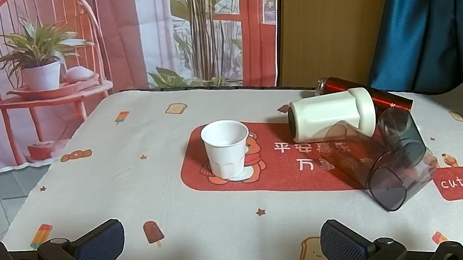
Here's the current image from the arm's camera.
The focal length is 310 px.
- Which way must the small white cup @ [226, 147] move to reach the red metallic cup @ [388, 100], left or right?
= right
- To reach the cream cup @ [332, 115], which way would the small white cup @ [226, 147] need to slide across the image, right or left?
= right
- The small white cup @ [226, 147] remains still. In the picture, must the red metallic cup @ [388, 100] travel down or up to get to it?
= down
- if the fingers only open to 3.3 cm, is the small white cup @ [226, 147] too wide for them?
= Yep
